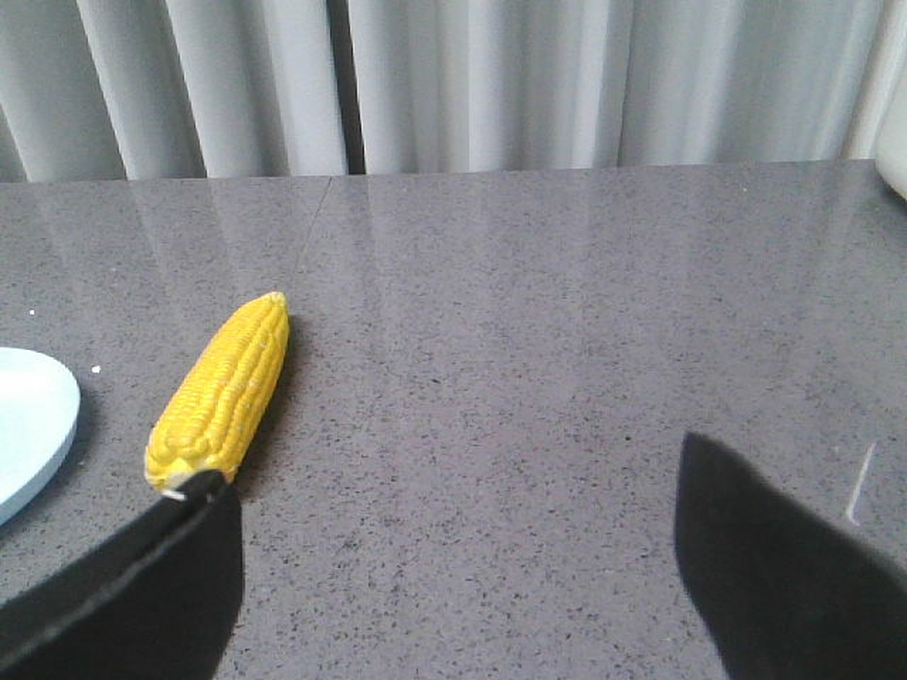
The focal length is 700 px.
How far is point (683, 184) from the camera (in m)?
0.703
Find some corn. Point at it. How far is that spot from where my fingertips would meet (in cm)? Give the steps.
Where the fingertips would meet: at (467, 514), depth ≈ 11.7 cm
Corn: at (209, 421), depth ≈ 36.0 cm
Forward = object depth - fingertip depth = 36.0 - 11.7 = 24.3 cm
Right of the fingertips ≈ -12.6 cm
Down from the fingertips ≈ 1.8 cm
Distance = √(forward² + right² + down²) = √(24.3² + (-12.6)² + 1.8²) = 27.4 cm
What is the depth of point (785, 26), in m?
0.676
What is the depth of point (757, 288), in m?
0.536
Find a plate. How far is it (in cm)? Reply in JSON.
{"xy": [38, 390], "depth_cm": 44.5}
